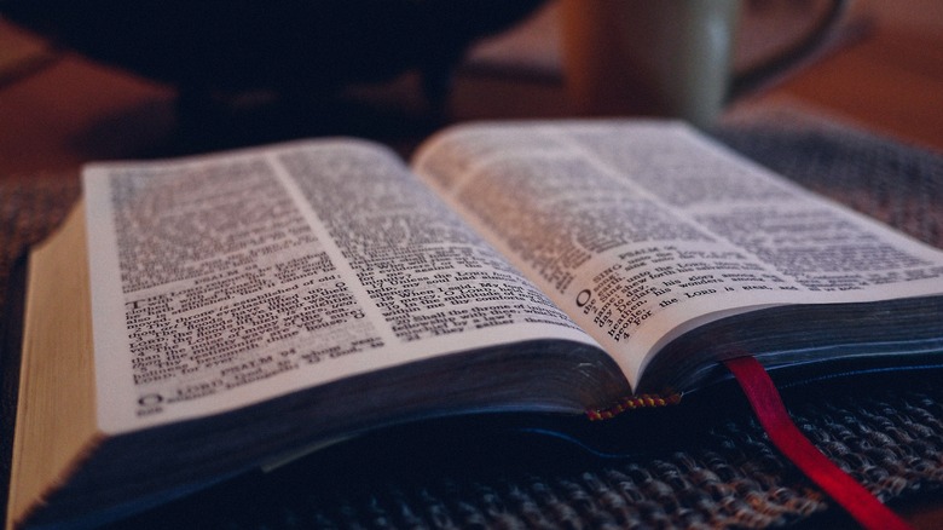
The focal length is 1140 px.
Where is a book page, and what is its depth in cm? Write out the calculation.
Position in the image: (284, 278)
Endpoints: (92, 286), (545, 297)
Apparent size = √((545 − 92)² + (297 − 286)²) = 453 px
True size ≈ 12.5 cm
Depth = focal length × true size / apparent size = 1140 × 12.5 / 453 = 31.5 cm
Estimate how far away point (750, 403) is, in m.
0.303
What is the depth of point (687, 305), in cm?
30.6
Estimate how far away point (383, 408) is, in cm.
27.3
